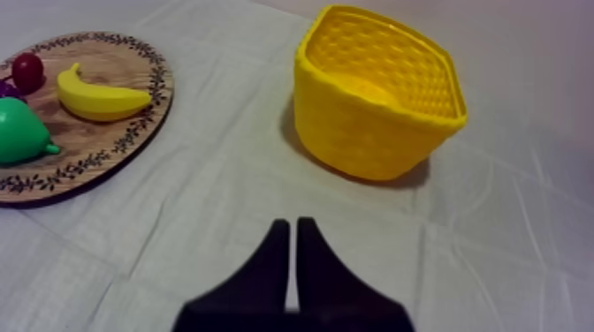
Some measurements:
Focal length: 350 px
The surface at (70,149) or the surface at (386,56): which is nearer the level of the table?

surface at (70,149)

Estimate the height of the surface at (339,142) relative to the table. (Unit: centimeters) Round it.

4

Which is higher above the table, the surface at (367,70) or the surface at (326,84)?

surface at (326,84)

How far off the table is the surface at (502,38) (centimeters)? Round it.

12

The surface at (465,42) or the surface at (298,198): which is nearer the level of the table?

surface at (298,198)

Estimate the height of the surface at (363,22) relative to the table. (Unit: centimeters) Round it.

9

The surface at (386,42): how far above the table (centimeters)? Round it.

7

